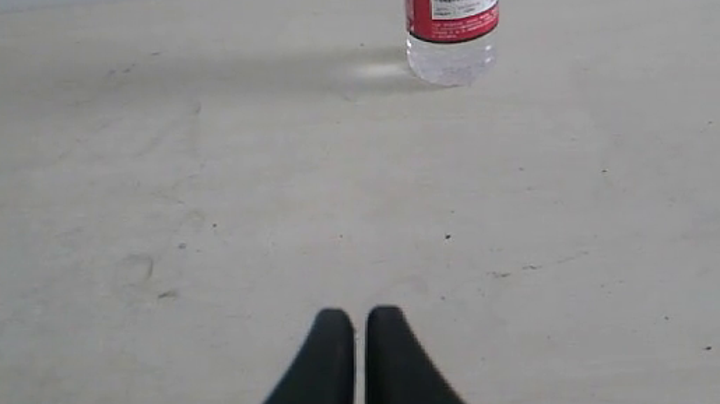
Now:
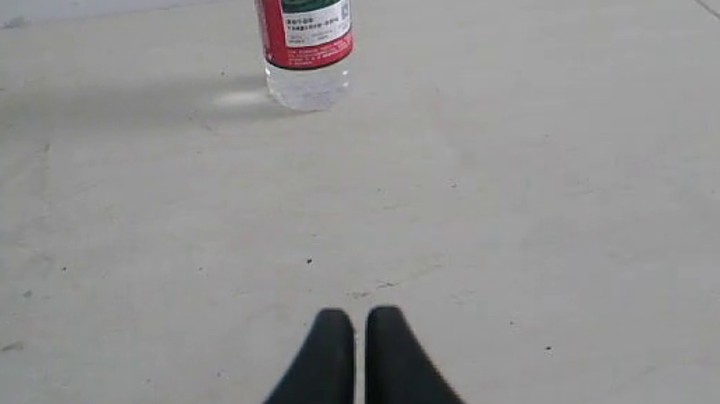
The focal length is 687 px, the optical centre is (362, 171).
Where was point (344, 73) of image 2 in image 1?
[487, 48]
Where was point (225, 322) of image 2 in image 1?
[364, 289]
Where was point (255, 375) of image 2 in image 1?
hidden
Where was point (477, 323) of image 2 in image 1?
[626, 315]
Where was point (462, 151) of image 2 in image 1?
[611, 134]
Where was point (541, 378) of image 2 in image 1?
[698, 378]
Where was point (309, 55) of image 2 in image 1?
[454, 28]
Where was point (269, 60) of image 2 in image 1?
[411, 32]
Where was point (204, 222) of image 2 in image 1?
[344, 191]
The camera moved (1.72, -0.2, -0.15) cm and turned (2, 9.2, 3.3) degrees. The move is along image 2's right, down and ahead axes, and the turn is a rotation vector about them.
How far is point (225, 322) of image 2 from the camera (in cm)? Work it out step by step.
In image 1: (364, 289)
Lens distortion: small
With the camera's turn undone = (364, 289) rotated by (-2, -9.2, -3.3) degrees = (260, 318)
Parallax in x = 260 - 225 = 35 px
Pixels from centre = 260 - 362 = -102 px
Depth = (focal length × move right - pixels from centre × move ahead) / parallax = (687 × 1.72 - (-102) × (-0.15)) / 35 = (1181.64 - 15.3) / 35 = 1166.34 / 35 = 33.3 cm
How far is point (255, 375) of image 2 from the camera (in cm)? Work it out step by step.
In image 1: hidden, so can't triangulate
Estimated depth ≈ 31.4 cm
